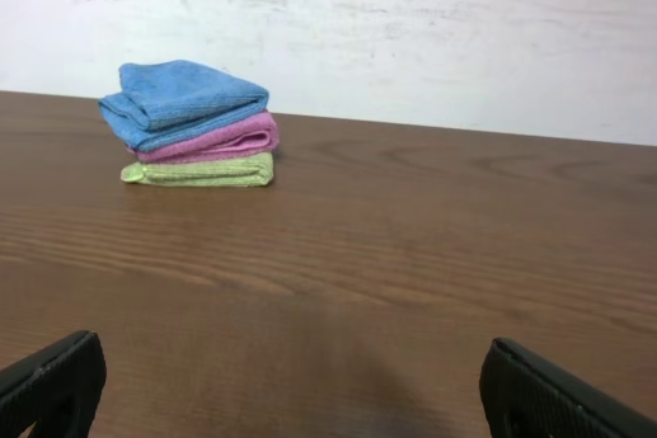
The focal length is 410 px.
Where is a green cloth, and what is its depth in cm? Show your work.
Position in the image: (243, 172)
Edges: (124, 180), (272, 168)
Span in the image = sqrt((272 - 124)**2 + (180 - 168)**2) = 148 px
Actual span ~ 15.4 cm
Depth = focal length * actual span / span in the image = 410 * 15.4 / 148 = 42.7 cm
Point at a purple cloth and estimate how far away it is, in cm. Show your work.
Position in the image: (245, 139)
Edges: (156, 163), (276, 128)
Span in the image = sqrt((276 - 156)**2 + (163 - 128)**2) = 125 px
Actual span ~ 13.0 cm
Depth = focal length * actual span / span in the image = 410 * 13.0 / 125 = 42.6 cm
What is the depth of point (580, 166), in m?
0.51
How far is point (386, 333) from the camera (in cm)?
29.1
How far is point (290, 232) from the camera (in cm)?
38.0
